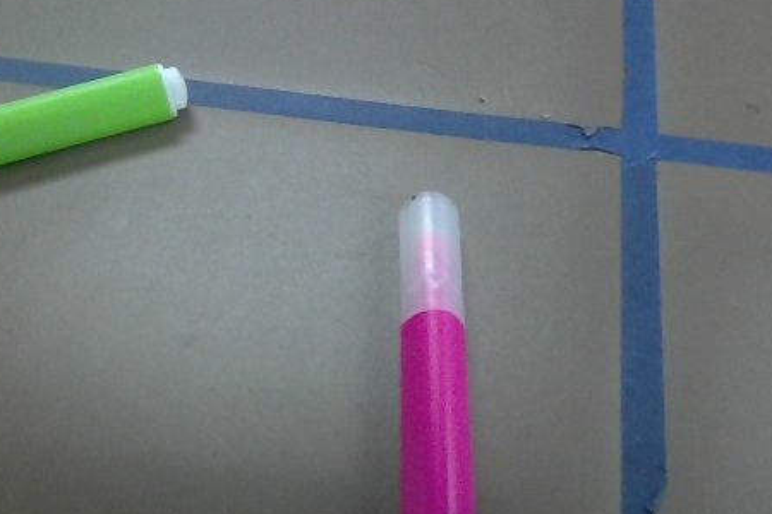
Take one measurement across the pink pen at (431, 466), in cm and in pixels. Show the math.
Actual span: about 1.5 cm
Opposite edges: (402, 466), (472, 466)
Span in pixels = 472 - 402 = 70 px
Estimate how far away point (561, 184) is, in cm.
22.0
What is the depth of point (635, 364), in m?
0.191
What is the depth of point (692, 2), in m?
0.259
